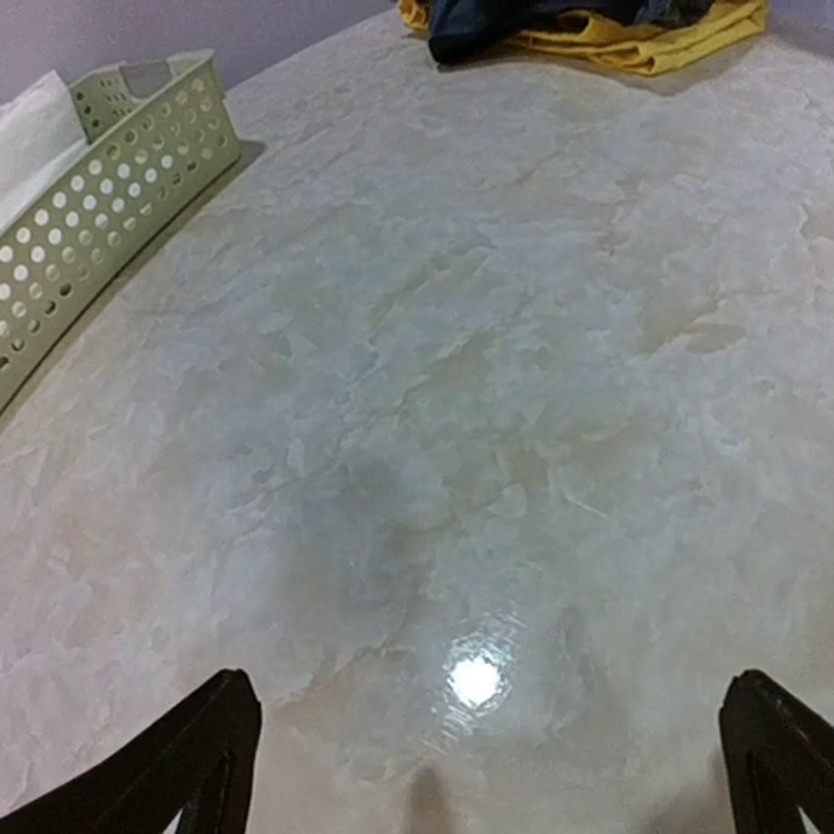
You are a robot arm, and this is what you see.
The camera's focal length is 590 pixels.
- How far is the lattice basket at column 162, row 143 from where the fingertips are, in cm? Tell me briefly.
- The separation between the fingertips and the lattice basket at column 162, row 143 measures 37.5 cm.
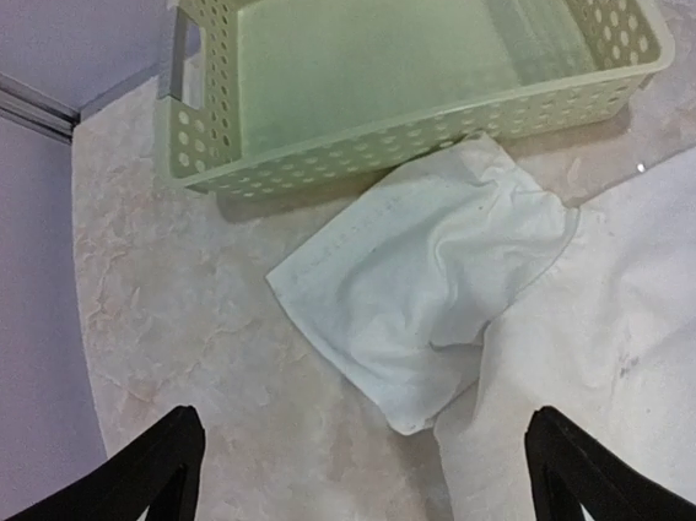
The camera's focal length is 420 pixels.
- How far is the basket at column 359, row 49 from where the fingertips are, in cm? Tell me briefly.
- The separation between the fingertips and the basket at column 359, row 49 measures 27.2 cm.
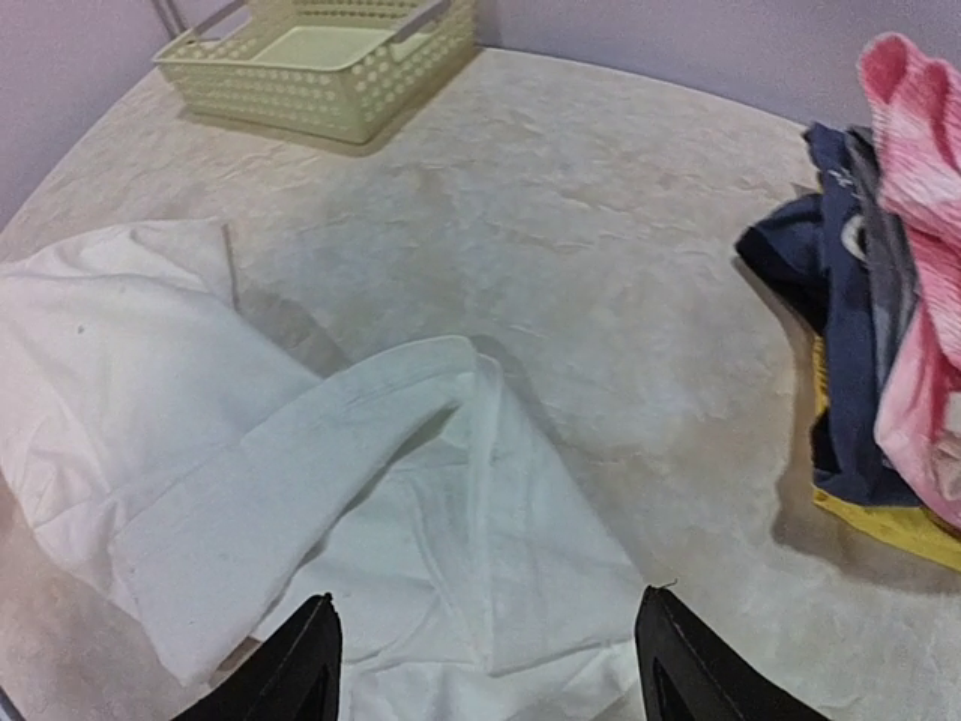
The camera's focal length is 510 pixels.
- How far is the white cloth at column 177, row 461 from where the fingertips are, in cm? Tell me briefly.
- The separation between the fingertips and the white cloth at column 177, row 461 measures 23.5 cm.
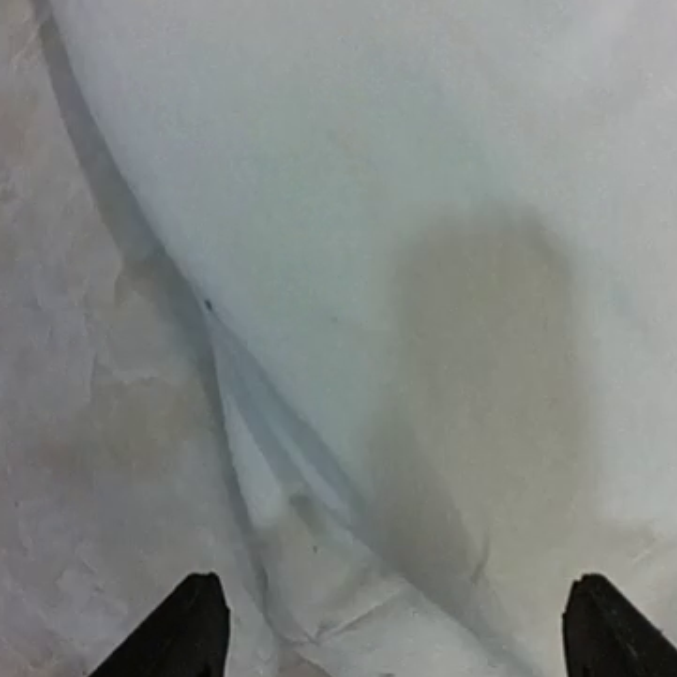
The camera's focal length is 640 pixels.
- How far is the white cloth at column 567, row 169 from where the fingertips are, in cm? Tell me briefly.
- The separation between the fingertips and the white cloth at column 567, row 169 measures 9.7 cm.
